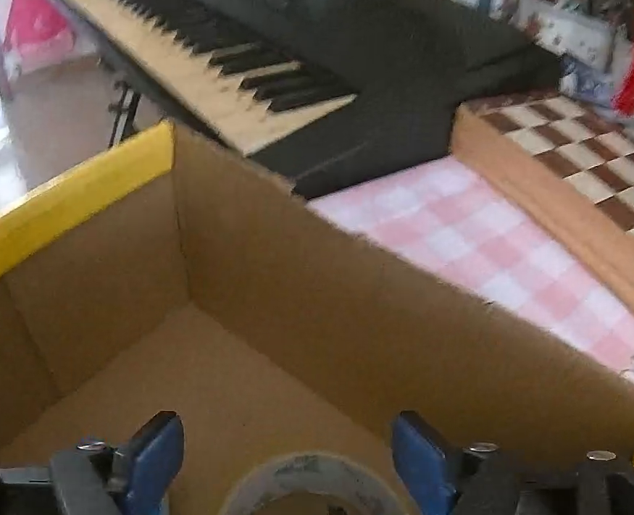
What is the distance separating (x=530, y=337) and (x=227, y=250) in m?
0.143

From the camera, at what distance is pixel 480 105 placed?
422 mm

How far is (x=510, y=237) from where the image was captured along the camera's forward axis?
0.367 m

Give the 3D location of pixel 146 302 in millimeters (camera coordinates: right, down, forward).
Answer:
(-88, 23, 272)

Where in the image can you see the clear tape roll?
(316, 497)

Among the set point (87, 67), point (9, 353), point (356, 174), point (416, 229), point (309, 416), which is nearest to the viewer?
point (9, 353)

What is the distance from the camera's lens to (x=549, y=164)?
363mm

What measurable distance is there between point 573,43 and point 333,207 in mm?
412

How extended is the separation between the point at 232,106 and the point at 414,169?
16.7cm

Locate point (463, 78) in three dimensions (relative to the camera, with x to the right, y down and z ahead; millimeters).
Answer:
(131, -160, 452)

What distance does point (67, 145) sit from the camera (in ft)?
5.857

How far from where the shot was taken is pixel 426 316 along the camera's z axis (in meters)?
0.184

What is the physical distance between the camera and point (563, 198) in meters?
0.352

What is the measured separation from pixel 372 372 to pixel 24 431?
0.175m

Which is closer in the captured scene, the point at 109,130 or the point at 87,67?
the point at 109,130

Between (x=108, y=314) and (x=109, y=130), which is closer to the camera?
(x=108, y=314)

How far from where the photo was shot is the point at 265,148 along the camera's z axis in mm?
411

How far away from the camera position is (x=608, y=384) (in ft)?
0.475
